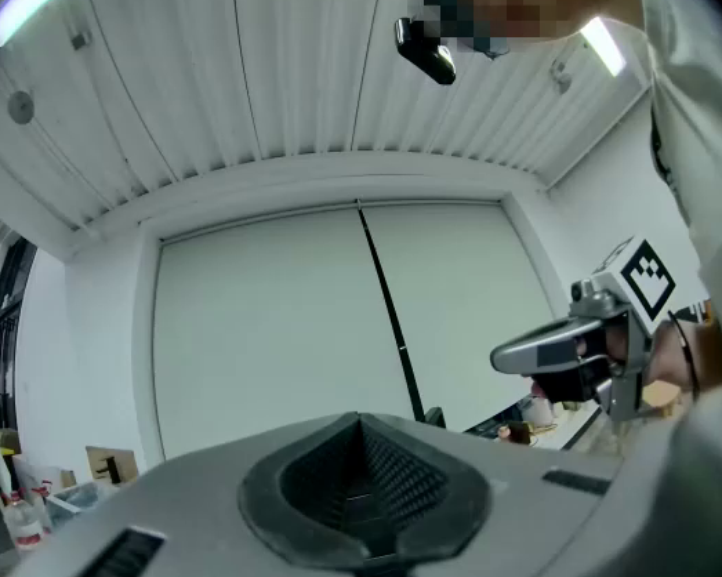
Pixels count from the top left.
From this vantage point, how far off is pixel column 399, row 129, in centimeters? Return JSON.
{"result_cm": 160.2}
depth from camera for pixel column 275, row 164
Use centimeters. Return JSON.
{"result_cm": 151.8}
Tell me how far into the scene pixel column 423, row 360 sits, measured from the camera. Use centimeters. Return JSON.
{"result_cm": 137.7}
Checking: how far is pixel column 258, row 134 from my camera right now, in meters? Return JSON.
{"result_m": 1.316}
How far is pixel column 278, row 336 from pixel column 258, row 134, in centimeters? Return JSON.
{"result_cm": 150.3}
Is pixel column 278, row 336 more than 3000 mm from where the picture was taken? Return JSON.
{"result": false}
